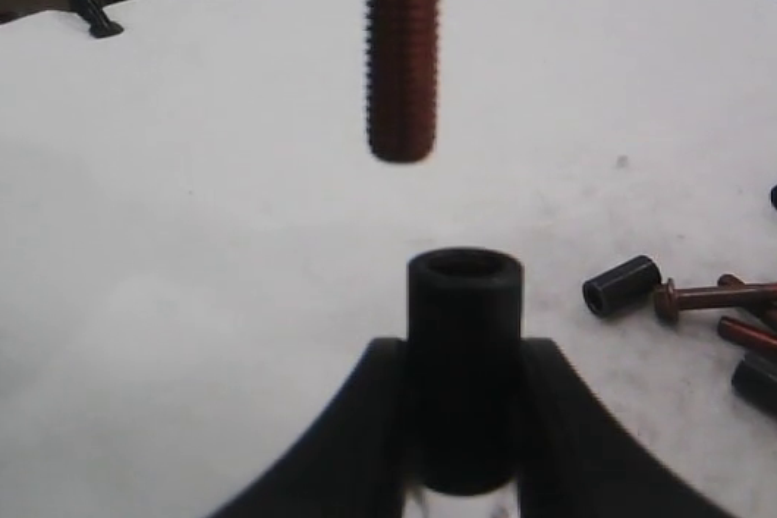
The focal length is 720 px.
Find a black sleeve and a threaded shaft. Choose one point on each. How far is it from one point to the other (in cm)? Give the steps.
Black sleeve: at (462, 358), depth ≈ 10.4 cm
Threaded shaft: at (400, 35), depth ≈ 9.0 cm
Difference across the image ≈ 4.4 cm
Depth difference = 10.4 - 9.0 = 1.4 cm
Total distance = sqrt(difference across the image^2 + depth difference^2) = sqrt(4.4^2 + 1.4^2) = 4.6 cm
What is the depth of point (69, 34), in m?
0.560
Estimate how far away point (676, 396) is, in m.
0.299
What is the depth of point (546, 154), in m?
0.431
